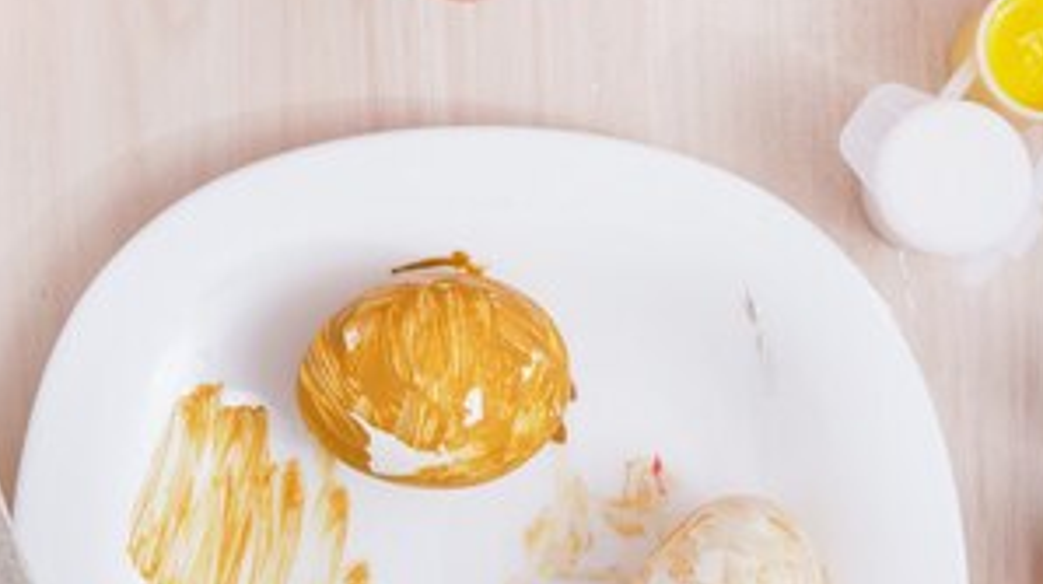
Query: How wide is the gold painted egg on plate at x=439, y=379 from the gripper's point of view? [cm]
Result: 4.6 centimetres
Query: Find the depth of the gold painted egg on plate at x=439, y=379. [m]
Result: 0.734 metres
